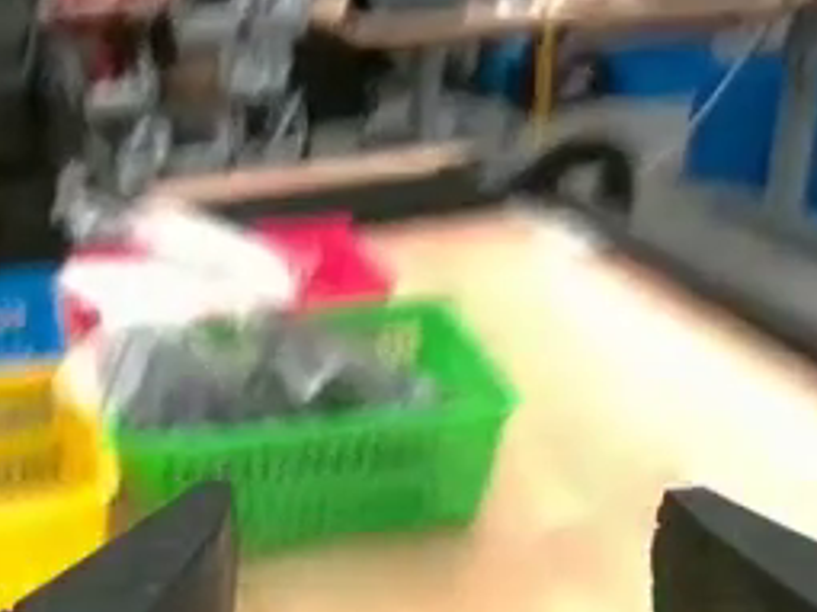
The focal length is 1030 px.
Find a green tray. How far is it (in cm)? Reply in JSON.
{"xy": [357, 472], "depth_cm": 38.2}
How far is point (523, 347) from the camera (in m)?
0.552
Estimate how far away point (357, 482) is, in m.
0.384
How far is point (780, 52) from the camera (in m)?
3.007
